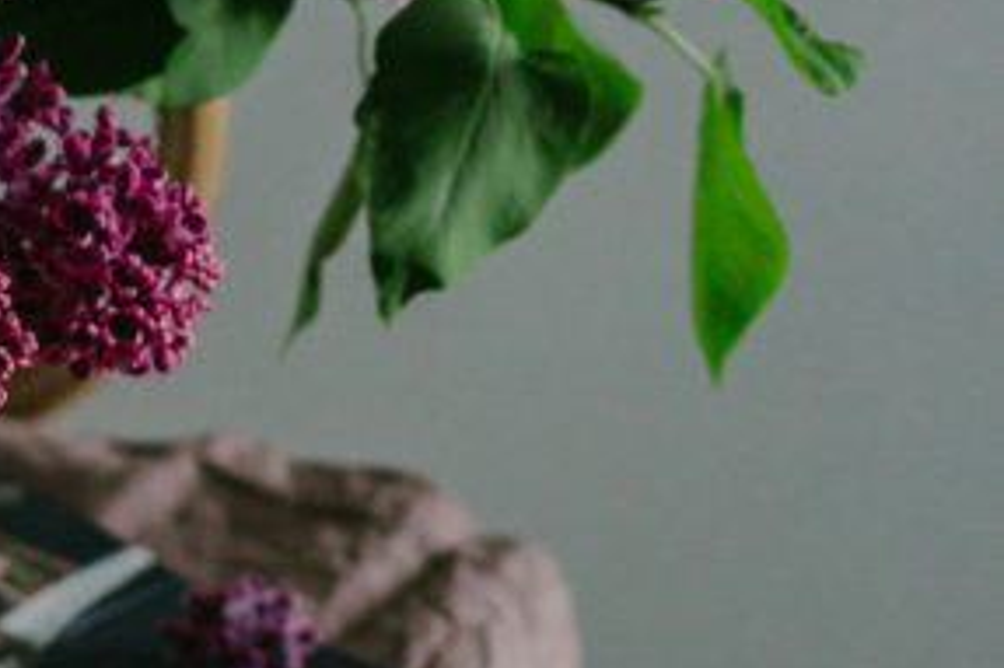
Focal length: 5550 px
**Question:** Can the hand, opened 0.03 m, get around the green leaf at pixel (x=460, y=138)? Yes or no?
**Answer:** No

